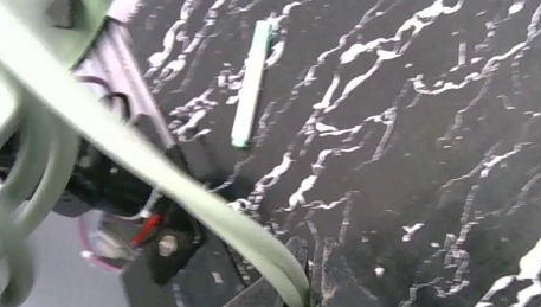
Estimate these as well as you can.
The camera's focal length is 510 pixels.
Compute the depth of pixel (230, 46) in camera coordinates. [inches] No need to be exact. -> About 21 inches from the camera.
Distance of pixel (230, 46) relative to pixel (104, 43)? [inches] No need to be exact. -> Close to 11 inches.
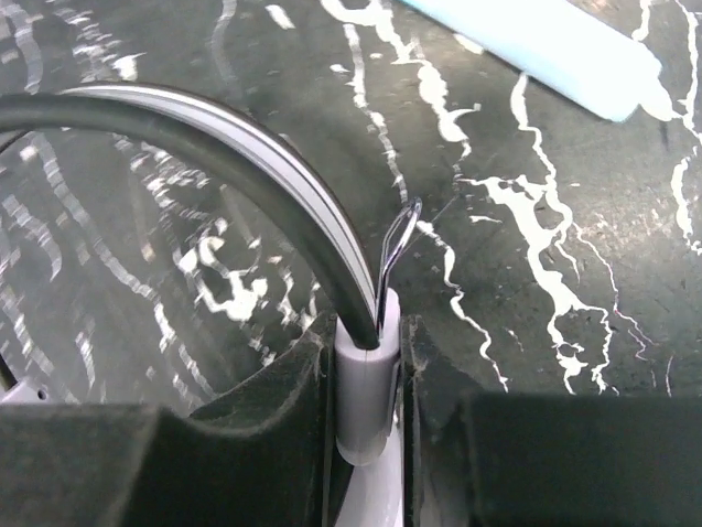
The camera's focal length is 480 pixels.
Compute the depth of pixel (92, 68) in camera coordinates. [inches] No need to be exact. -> About 8 inches from the camera.
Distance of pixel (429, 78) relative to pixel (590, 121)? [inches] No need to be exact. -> Close to 2 inches.
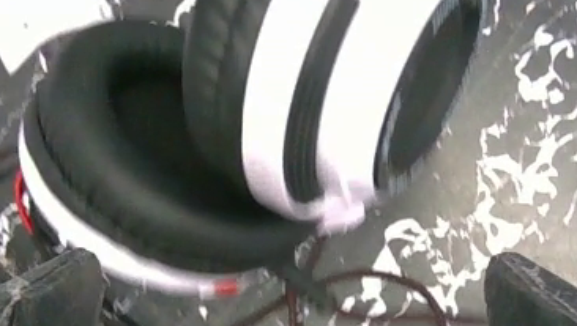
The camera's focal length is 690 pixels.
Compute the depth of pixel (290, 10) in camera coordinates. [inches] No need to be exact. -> About 6 inches from the camera.
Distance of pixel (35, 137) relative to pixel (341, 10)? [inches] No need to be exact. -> Close to 4 inches.
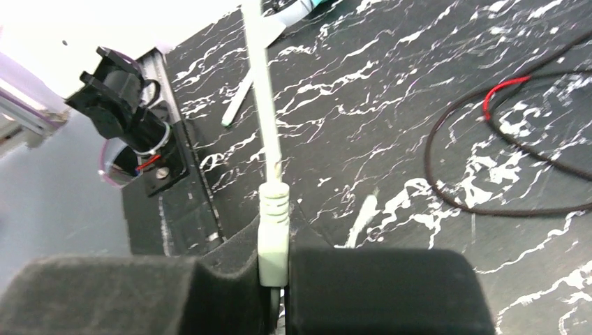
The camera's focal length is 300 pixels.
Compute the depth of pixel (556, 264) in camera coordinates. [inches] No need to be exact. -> About 9 inches from the camera.
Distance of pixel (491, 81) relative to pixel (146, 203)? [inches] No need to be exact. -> Close to 18 inches.
